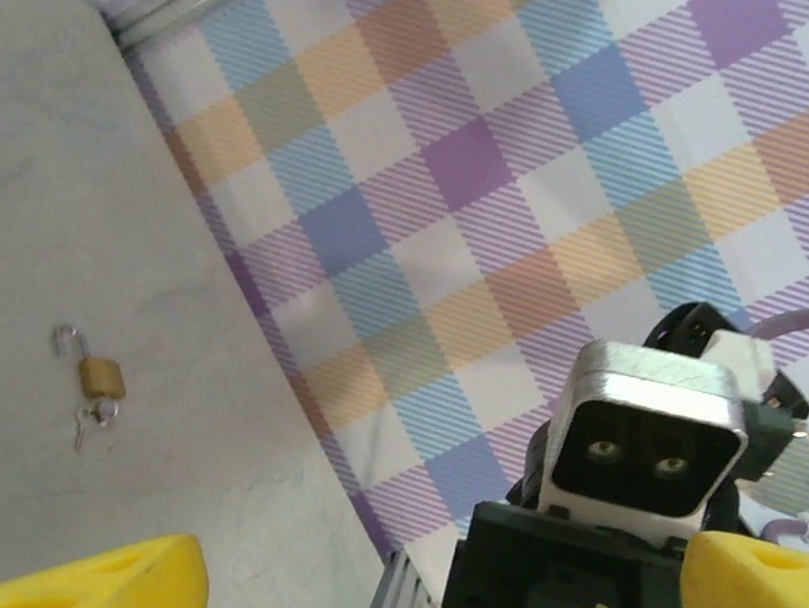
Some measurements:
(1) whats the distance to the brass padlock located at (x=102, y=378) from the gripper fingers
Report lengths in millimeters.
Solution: 335 mm
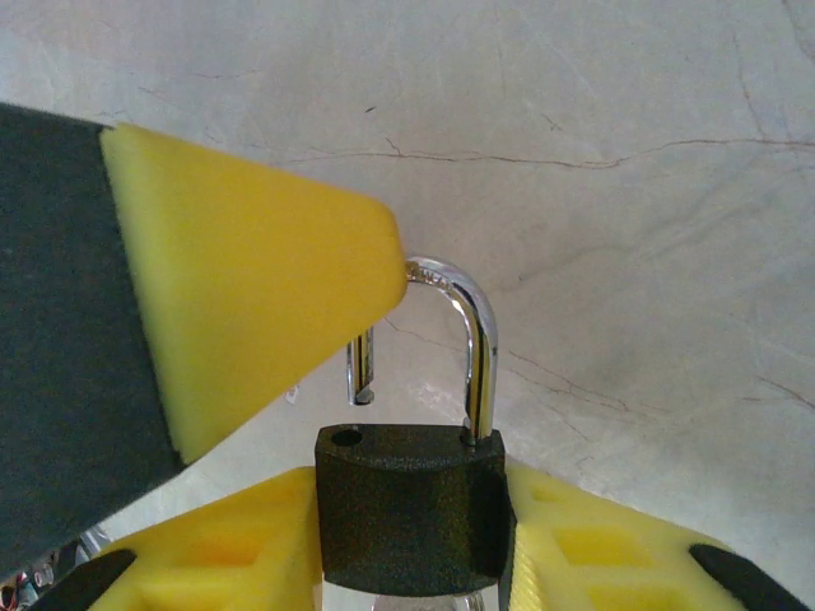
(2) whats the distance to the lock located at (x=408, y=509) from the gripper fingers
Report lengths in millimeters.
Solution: 15 mm
